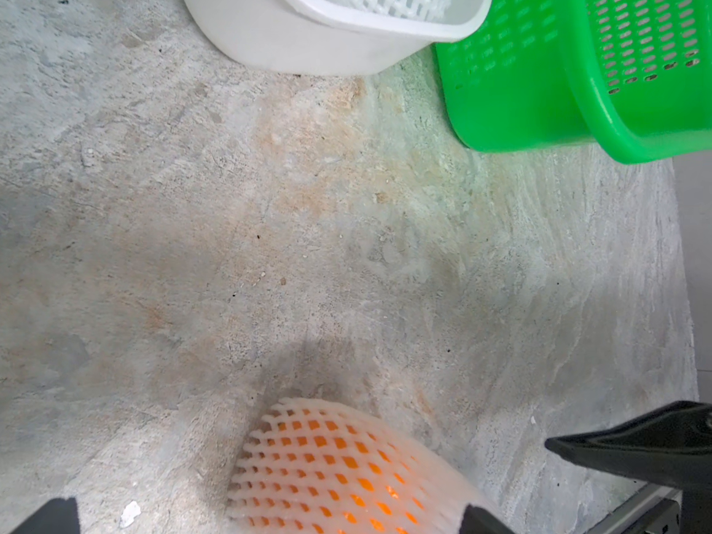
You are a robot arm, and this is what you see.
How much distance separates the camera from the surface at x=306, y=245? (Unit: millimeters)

215

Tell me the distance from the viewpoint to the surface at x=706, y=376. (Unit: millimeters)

662

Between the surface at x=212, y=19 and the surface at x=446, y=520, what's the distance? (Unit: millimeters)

205

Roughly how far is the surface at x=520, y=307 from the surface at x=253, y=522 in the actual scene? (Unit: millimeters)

259

